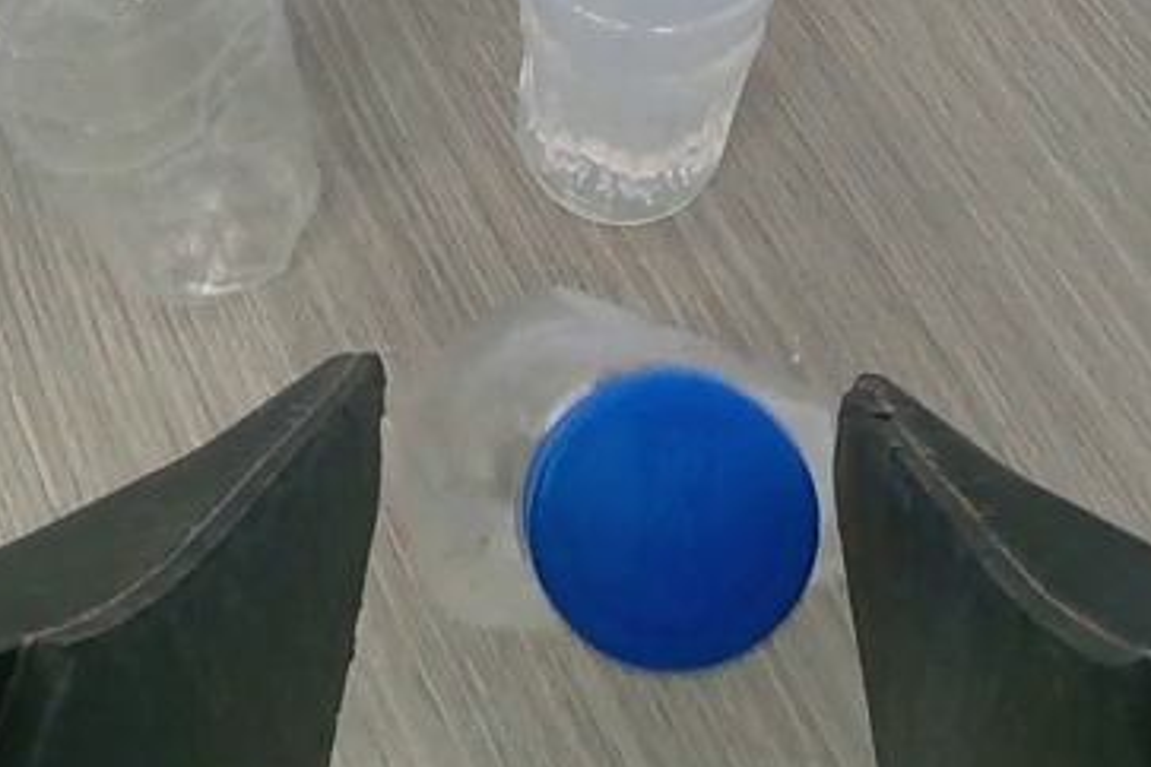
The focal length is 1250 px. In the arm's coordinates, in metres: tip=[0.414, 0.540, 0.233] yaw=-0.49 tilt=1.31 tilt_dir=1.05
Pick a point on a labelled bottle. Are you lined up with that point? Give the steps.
Labelled bottle: pixel (610, 480)
Spot straight below the gripper: (517, 628)
Offset right in the image ≈ 0.001 m
Offset up in the image ≈ -0.011 m (as if seen from straight overhead; perspective puts the point's pixel above the landing spot)
Image right, in the arm's axes = (cos(yaw), sin(yaw)) = (cos(-0.49), sin(-0.49)) = (0.882, -0.471)
Image up, in the arm's axes = (-sin(yaw), cos(yaw)) = (0.471, 0.882)
Move = offset right × image right + offset up × image up = 0.001 × (0.882, -0.471) + (-0.011) × (0.471, 0.882) = (-0.004, -0.010) m
Target = tip + move = (0.414, 0.540) + (-0.004, -0.010) = (0.410, 0.530) m
Length of the move = √((-0.004)² + (-0.010)²) = 0.011 m
Lined up (within 0.02 m)? 0.011 < 0.02, so yes
